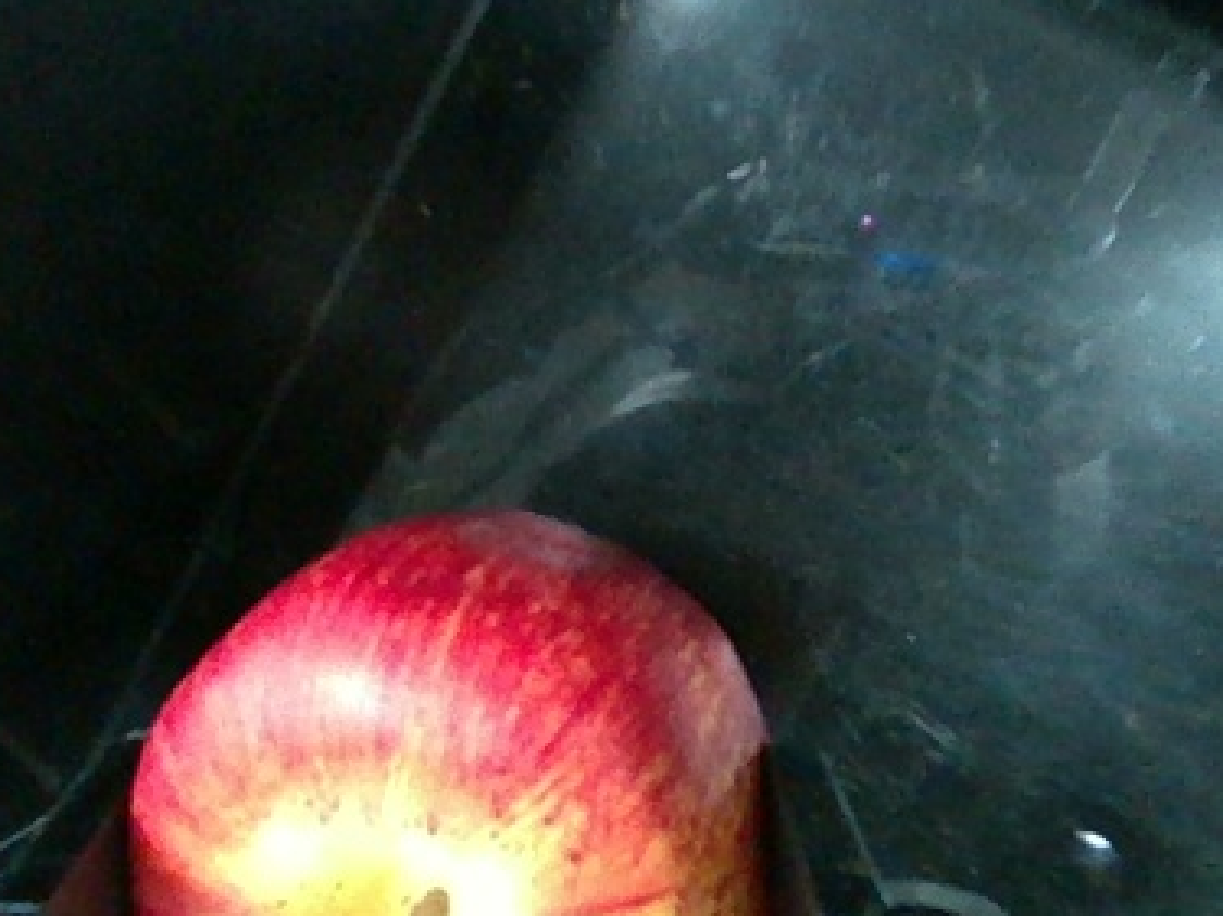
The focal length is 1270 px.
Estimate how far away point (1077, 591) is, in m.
0.186
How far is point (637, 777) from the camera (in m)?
0.124
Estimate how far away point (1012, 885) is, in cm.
19.4
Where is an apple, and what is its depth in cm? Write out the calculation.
Pixel: (448, 868)
Endpoints: (132, 821), (758, 821)
Size in the image = 758 − 132 = 626 px
Real size ≈ 6.7 cm
Distance = focal length × real size / size in the image = 1270 × 6.7 / 626 = 13.6 cm
